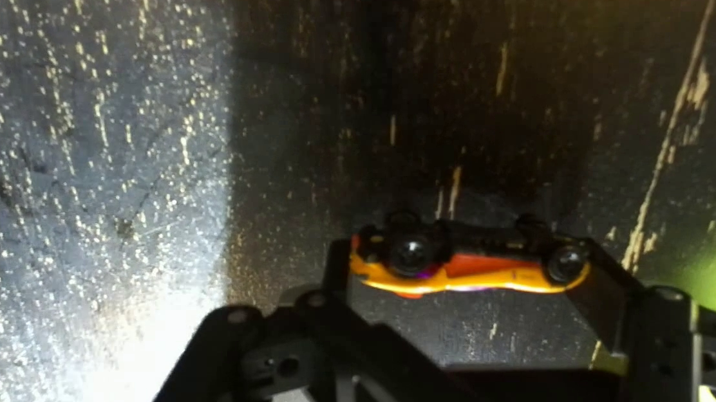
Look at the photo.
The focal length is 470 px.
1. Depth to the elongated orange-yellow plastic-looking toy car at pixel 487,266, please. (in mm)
140
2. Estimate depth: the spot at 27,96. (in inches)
5.8
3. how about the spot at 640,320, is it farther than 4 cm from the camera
Yep
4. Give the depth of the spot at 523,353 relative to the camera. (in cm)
19.5
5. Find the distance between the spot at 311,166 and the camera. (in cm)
15.8
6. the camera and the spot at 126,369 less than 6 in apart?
Nope
